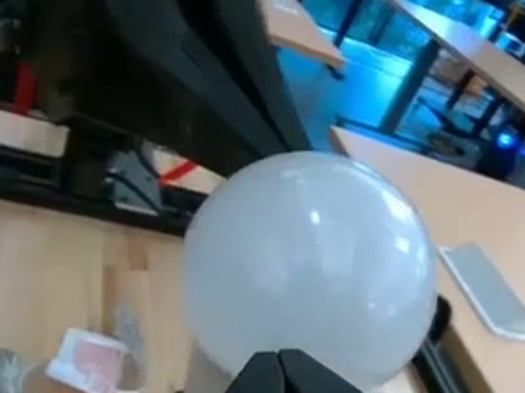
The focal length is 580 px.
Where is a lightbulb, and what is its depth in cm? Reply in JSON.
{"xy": [308, 264], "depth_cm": 12.0}
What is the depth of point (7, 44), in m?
0.147
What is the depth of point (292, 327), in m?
0.121
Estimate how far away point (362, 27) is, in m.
4.087
